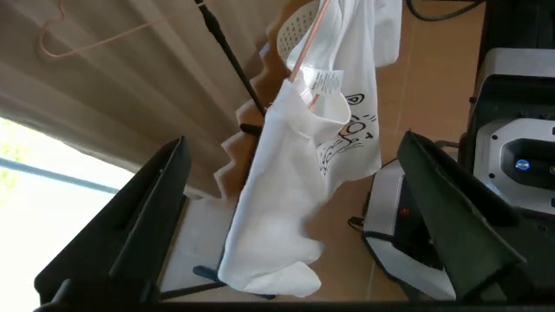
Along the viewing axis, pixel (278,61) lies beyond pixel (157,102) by 0.72m.
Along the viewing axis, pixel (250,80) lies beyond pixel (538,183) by 1.16m.
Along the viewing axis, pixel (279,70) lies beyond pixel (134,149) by 0.75m.
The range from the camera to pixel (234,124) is 1.42m.
